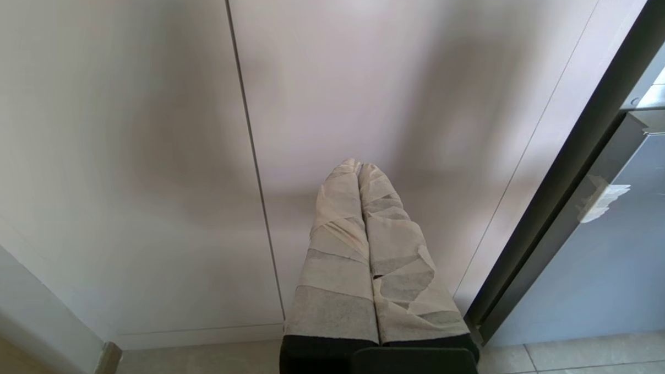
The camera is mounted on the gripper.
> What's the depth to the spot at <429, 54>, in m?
about 0.487 m
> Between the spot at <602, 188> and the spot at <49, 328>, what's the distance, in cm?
about 118.4 cm
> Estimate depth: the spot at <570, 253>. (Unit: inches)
about 28.8 in
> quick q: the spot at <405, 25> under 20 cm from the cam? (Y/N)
N
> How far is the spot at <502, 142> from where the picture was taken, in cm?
about 61.9 cm
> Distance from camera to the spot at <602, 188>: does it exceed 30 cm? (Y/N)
Y
